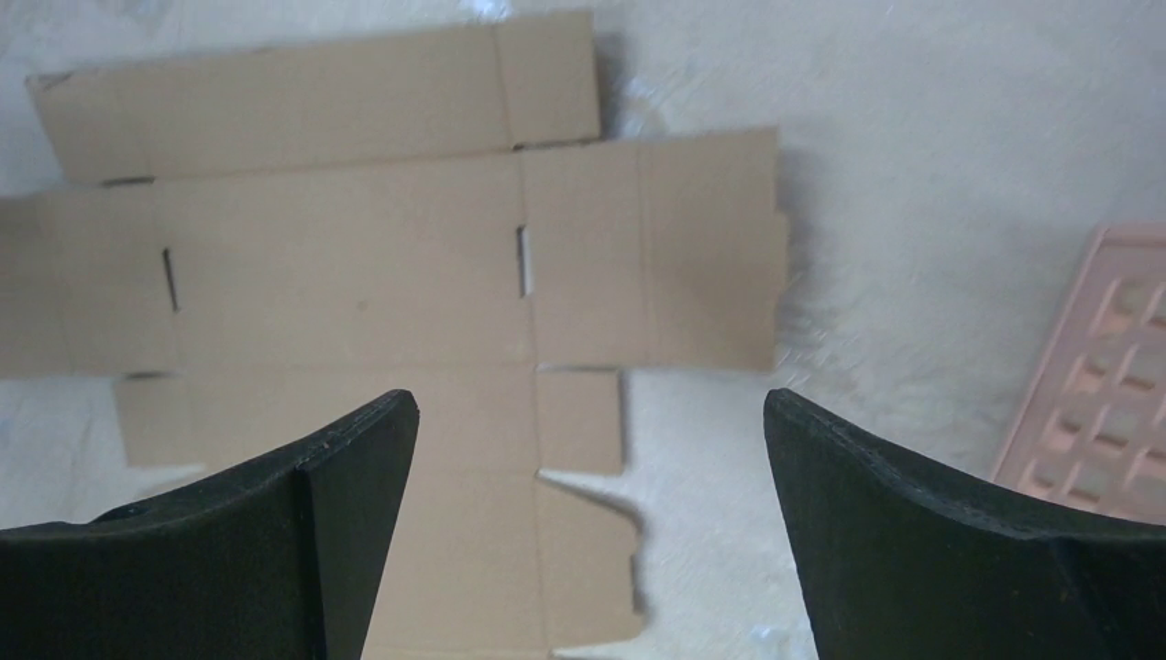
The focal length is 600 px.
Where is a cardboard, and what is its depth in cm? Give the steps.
Position in the image: (479, 88)
Opposite edges: (308, 45), (323, 164)
Apparent span = sqrt((323 - 308)**2 + (164 - 45)**2) = 120 px
Physical span ~ 5.1 cm
Distance = focal length * physical span / apparent span = 600 * 5.1 / 120 = 25.5 cm
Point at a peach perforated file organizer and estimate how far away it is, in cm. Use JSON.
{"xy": [1082, 457], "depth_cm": 19.6}
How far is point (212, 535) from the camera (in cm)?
7.0
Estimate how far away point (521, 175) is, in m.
0.251
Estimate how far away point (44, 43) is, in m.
0.278
